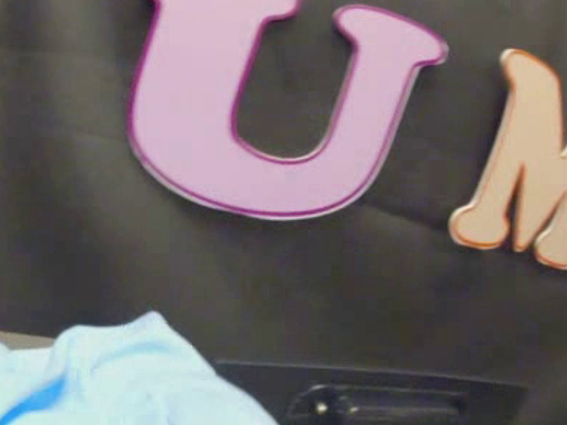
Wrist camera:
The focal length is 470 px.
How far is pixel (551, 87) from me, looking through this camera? Depth: 536 mm.
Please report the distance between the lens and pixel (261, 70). Estimated at 473 mm.
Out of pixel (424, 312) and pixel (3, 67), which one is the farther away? Pixel (424, 312) sits farther back.
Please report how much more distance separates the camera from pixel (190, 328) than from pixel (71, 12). Around 109 mm deeper.
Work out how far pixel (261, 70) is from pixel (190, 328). About 339 mm, straight-line.
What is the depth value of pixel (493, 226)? Estimated at 563 mm.
